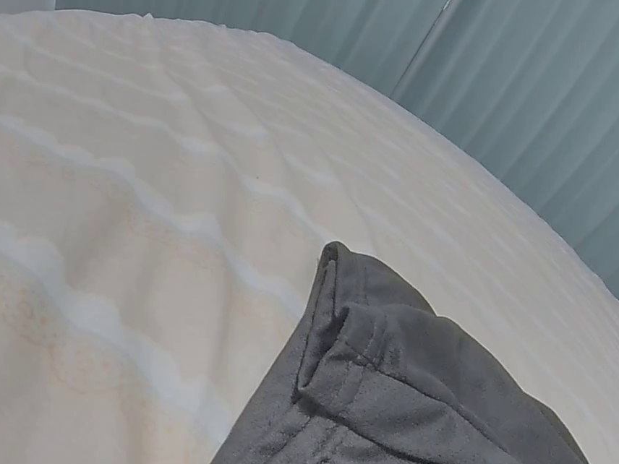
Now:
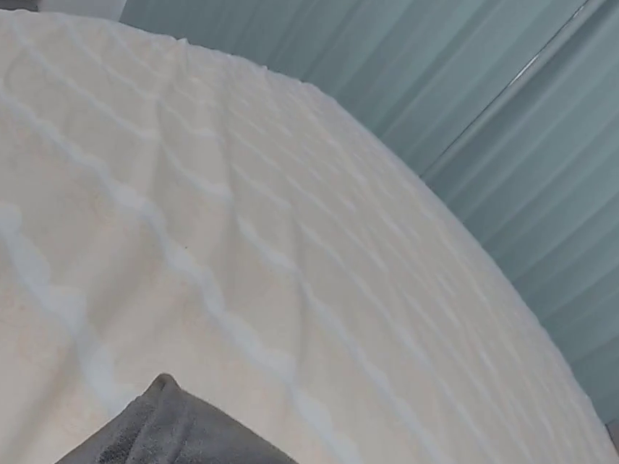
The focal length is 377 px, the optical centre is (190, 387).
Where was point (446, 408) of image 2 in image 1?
[486, 281]
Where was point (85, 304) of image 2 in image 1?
[213, 224]
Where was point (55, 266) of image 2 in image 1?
[175, 199]
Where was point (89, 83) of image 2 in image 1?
[99, 64]
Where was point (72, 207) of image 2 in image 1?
[159, 156]
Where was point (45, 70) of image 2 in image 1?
[56, 59]
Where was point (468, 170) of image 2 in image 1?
[432, 82]
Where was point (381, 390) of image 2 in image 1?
[436, 269]
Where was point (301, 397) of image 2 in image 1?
hidden
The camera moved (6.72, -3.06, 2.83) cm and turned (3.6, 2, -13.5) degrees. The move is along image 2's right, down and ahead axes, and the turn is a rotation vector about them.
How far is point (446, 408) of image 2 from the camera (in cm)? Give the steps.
Match in image 1: (486, 281)
Lens distortion: too large to triangulate
Depth: about 26.2 cm
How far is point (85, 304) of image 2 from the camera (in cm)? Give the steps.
Match in image 1: (213, 224)
Lens distortion: too large to triangulate
Depth: about 15.6 cm
